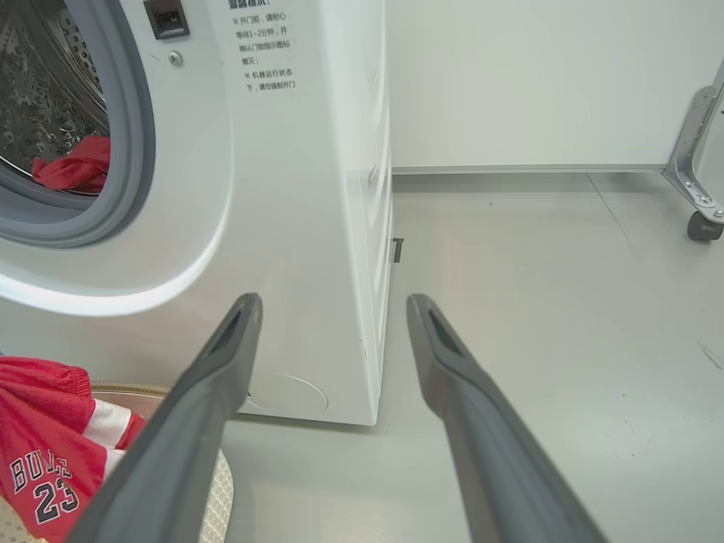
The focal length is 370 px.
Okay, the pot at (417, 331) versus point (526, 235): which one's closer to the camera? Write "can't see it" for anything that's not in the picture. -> can't see it
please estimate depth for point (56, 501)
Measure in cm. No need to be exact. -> 27 centimeters
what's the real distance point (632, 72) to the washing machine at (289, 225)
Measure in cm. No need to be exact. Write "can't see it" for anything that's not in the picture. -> 74 centimeters
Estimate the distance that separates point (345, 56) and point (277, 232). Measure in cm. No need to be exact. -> 12 centimeters
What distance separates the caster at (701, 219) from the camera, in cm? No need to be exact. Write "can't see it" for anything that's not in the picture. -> 71 centimeters
